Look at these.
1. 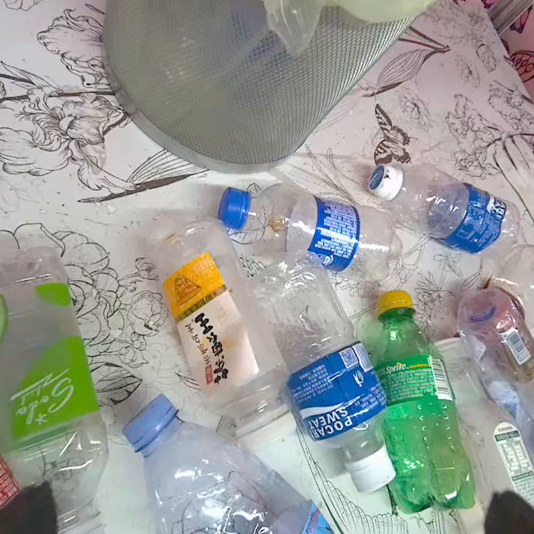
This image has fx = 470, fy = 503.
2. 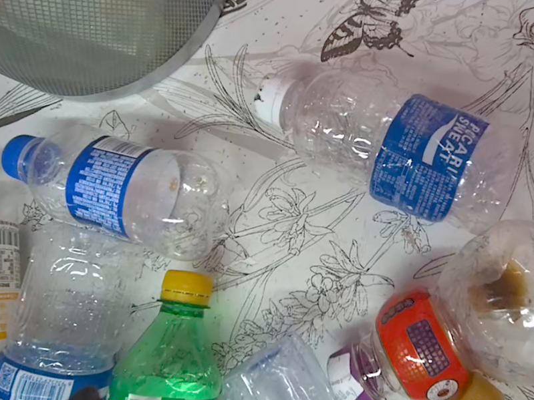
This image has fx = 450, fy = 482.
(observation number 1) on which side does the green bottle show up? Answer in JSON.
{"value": "right"}
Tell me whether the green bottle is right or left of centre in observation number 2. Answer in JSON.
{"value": "left"}
